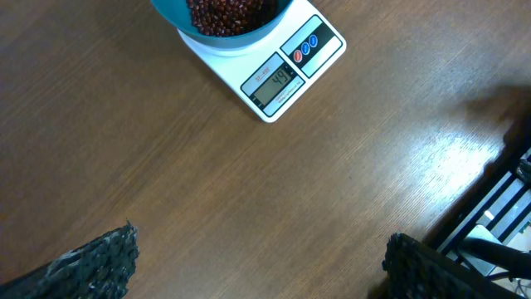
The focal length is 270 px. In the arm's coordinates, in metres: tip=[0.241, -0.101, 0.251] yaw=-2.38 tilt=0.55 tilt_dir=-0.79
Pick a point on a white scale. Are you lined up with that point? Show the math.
White scale: at (270, 71)
Where the gripper would land: (267, 194)
Error right in the image ≈ 0.002 m
Error up in the image ≈ 0.160 m
Image right, in the arm's axes = (cos(yaw), sin(yaw)) = (cos(-2.38), sin(-2.38)) = (-0.724, -0.690)
Image up, in the arm's axes = (-sin(yaw), cos(yaw)) = (0.690, -0.724)
Move = error right · image right + error up · image up = 0.002 · (-0.724, -0.690) + 0.160 · (0.690, -0.724) = (0.109, -0.117) m
Target = tip + move = (0.241, -0.101) + (0.109, -0.117) = (0.350, -0.218) m
Length of the move = √(0.109² + (-0.117)²) = 0.160 m
Lined up (within 0.02 m)? 0.160 ≥ 0.02, so no
